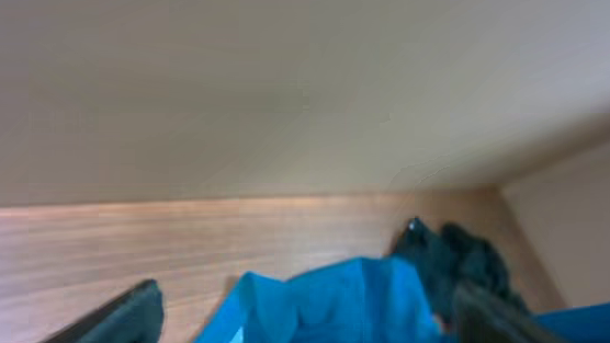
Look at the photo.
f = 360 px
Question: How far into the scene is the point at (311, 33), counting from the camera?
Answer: 0.293 meters.

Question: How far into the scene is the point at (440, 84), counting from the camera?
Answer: 0.417 meters.

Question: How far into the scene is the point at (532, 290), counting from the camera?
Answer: 0.789 meters.

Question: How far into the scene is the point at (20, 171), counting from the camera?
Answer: 0.348 meters.

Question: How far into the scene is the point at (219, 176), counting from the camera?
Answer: 0.472 meters.

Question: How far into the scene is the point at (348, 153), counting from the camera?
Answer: 0.515 meters.

